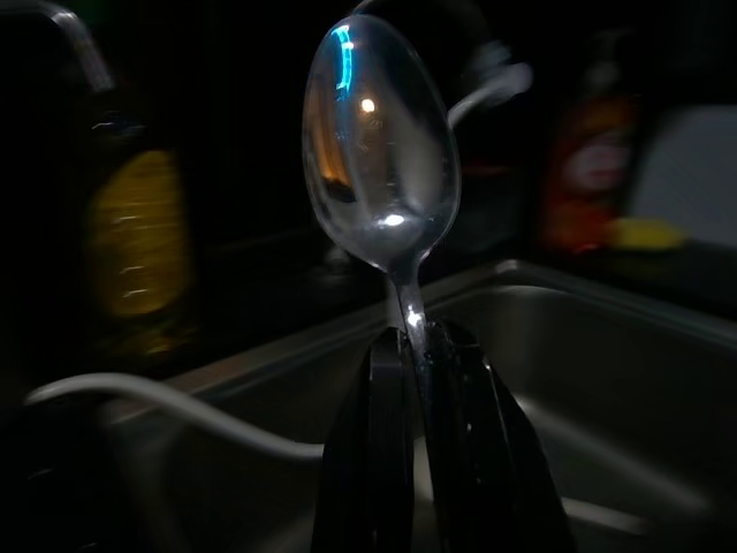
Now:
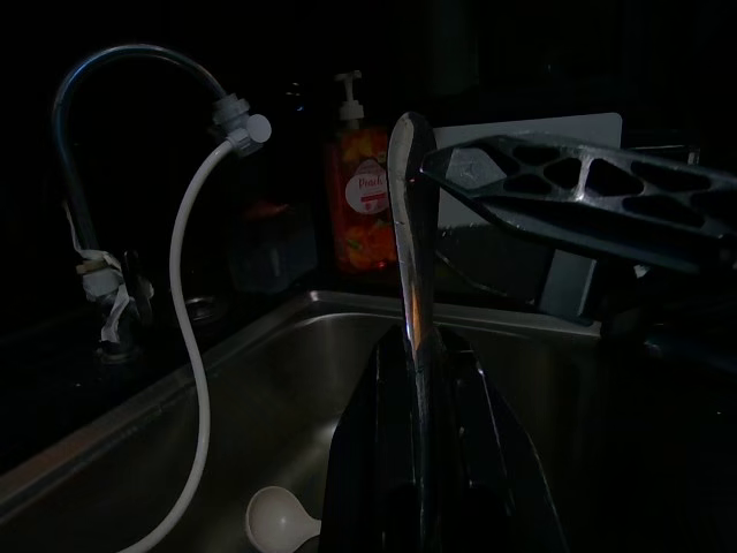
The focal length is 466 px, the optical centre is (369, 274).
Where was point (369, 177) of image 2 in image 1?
[607, 150]
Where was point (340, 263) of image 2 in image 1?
[545, 236]
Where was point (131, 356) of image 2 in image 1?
[346, 280]
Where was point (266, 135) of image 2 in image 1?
[526, 85]
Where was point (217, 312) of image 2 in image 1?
hidden
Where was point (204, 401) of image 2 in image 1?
hidden
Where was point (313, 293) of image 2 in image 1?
[512, 261]
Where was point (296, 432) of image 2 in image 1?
hidden
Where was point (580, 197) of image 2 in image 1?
out of view
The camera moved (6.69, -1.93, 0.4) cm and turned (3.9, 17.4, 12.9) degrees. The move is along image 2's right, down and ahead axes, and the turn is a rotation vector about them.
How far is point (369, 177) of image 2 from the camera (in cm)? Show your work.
Match in image 1: (607, 150)
Lens distortion: small
Corrected for the turn = (607, 150) rotated by (-3.9, -17.4, -12.9) degrees = (421, 163)
Disparity in x = 421 - 369 = 52 px
Pixels from centre = 421 - 369 = 52 px
Depth = (focal length * move right - pixels from centre * move ahead) / disparity = (466 * 6.69 - 52 * 0.4) / 52 = (3117.54 - 20.8) / 52 = 3096.74 / 52 = 59.6 cm
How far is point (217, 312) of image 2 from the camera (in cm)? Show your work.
Match in image 1: hidden, so can't triangulate
Estimated depth ≈ 52.9 cm
